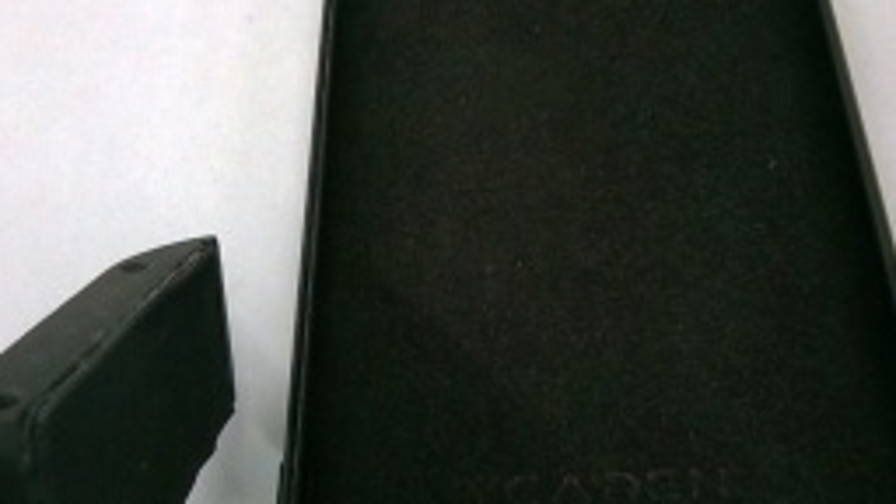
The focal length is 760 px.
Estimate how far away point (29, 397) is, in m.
0.060
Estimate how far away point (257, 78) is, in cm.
13.0
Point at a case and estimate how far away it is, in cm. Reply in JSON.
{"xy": [600, 239], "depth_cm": 9.8}
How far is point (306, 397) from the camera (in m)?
0.102
